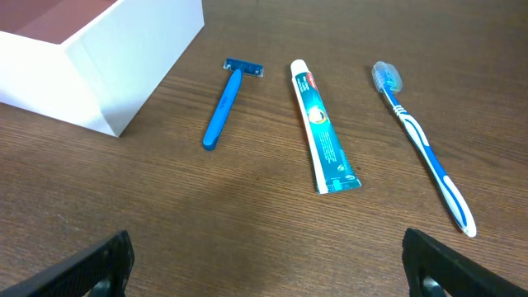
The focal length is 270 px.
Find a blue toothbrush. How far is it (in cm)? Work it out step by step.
Location: (388, 79)
Edge pixels: (377, 62), (468, 236)
Size in the image = √((468 − 377)² + (236 − 62)²) = 196 px
True size ≈ 18.9 cm
Depth = focal length × true size / size in the image = 270 × 18.9 / 196 = 26.0 cm
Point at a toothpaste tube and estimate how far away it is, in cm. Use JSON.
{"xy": [336, 178], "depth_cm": 21.6}
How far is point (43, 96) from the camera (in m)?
0.21
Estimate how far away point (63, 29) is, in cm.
31.7
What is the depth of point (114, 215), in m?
0.20
